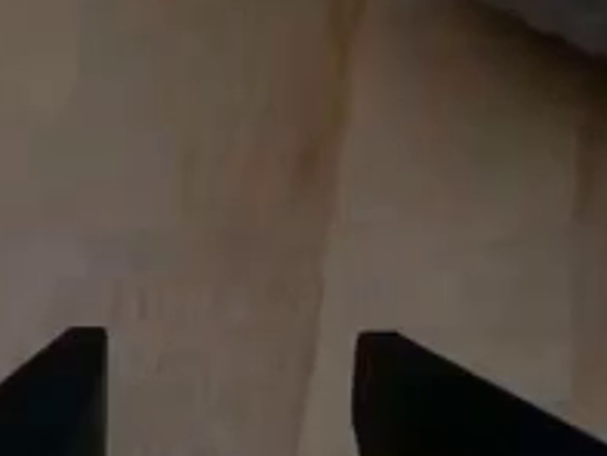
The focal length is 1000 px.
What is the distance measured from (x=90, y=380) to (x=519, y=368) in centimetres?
10.2

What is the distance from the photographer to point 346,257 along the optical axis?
6.96 inches

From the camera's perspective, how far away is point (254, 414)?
0.521 ft

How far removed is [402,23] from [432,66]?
0.038 feet

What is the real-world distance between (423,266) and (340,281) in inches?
0.62

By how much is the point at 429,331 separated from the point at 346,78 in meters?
0.053

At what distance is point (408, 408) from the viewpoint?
0.301 feet

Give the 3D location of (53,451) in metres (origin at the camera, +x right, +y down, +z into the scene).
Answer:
(-0.019, 0.017, 0.073)

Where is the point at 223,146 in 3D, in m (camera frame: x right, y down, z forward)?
(-0.015, -0.015, 0.182)

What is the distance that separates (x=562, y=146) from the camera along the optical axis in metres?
0.201

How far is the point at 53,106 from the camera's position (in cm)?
17.7

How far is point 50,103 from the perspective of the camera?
0.177m

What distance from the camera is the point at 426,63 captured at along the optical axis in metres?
0.203

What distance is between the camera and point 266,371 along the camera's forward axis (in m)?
0.163

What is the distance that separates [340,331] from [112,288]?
0.126ft

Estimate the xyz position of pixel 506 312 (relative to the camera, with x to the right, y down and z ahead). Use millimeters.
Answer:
(34, 14, 179)

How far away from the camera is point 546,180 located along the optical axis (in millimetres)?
196
